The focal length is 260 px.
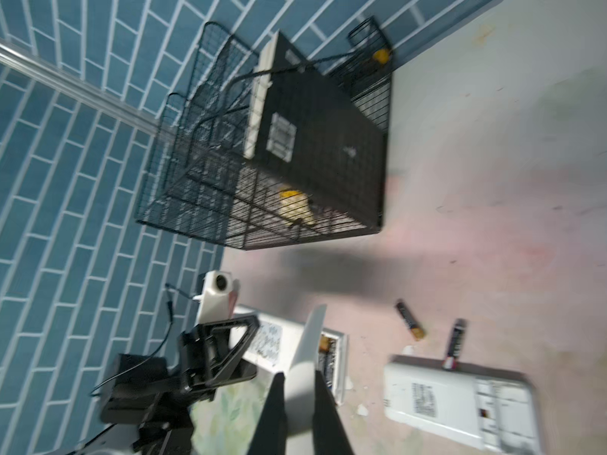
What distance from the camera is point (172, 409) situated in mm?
321

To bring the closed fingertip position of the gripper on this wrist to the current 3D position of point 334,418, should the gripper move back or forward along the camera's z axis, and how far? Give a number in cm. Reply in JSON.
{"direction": "back", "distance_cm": 2.3}

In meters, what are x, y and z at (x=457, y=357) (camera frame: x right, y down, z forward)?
(0.153, 0.122, 0.257)

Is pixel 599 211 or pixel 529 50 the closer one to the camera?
pixel 599 211

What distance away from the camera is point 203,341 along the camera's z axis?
0.294 m

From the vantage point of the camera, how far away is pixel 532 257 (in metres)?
0.241

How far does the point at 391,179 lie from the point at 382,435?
1.001 feet

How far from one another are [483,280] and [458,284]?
23 mm

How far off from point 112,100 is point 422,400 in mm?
852

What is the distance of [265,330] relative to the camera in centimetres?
26.8

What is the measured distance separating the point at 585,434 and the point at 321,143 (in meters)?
0.321

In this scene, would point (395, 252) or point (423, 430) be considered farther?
point (395, 252)

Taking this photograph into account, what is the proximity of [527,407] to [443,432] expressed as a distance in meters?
0.074

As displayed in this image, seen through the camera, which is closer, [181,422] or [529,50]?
[529,50]

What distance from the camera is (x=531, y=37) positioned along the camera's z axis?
300 millimetres

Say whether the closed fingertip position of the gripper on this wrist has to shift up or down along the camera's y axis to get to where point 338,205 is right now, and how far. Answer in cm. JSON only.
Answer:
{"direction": "up", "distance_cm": 7.8}

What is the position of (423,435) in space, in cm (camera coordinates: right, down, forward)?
(12.4, 20.2, 26.2)

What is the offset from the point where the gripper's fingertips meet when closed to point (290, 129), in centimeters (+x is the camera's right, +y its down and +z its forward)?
(-1.0, -14.9, 18.0)

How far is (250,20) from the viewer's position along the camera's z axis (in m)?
0.437

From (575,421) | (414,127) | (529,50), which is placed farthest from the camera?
(414,127)

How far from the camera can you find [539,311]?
22.7 cm

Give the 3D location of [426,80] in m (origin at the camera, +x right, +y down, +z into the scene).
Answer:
(0.178, -0.198, 0.387)

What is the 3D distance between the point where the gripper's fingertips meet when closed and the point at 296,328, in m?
0.157

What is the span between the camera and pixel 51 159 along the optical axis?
0.571 m

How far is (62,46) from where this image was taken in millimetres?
530

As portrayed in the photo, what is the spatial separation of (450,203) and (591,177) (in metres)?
0.110

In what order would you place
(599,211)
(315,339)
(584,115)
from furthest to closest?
(584,115) → (599,211) → (315,339)
